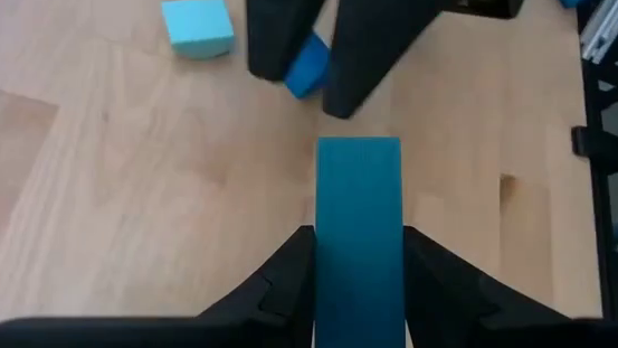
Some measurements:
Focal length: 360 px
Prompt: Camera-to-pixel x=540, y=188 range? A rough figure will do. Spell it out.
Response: Two hundred sixty-five millimetres

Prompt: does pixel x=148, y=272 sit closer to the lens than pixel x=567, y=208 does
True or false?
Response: True

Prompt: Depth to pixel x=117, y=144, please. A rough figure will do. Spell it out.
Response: One hundred ninety-seven millimetres

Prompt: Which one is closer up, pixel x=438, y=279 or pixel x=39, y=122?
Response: Pixel x=438, y=279

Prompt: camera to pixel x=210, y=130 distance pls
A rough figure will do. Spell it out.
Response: Two hundred thirteen millimetres

